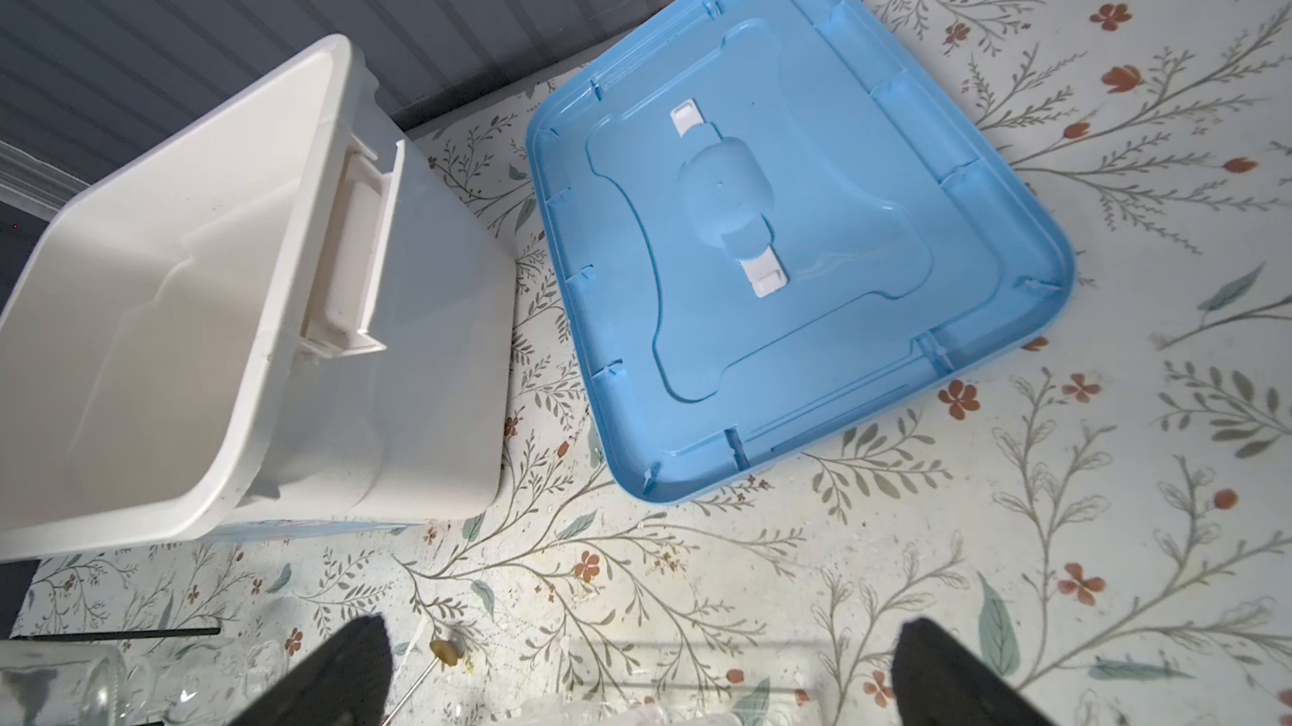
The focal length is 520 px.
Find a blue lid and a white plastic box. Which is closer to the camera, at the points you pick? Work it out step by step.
Blue lid: at (806, 251), depth ≈ 29.7 cm
White plastic box: at (244, 422), depth ≈ 18.4 cm
Comparison: 18.4 < 29.7
Closer: white plastic box
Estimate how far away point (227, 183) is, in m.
0.34
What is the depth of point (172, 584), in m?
0.46
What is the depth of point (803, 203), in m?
0.31
